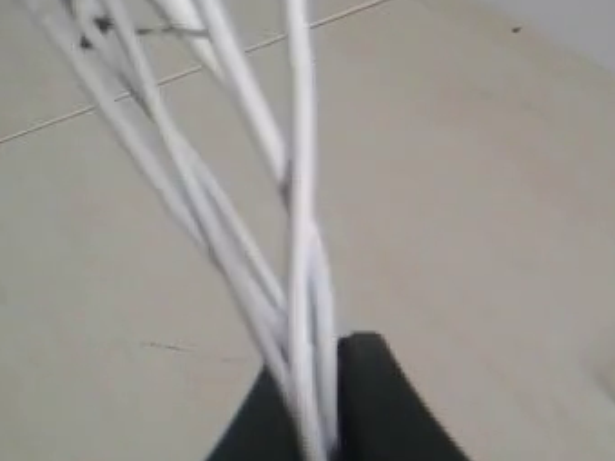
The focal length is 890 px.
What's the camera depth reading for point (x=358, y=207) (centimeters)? 62.5
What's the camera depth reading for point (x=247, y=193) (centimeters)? 64.2
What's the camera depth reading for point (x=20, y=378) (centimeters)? 53.2
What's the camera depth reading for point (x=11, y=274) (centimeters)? 59.5
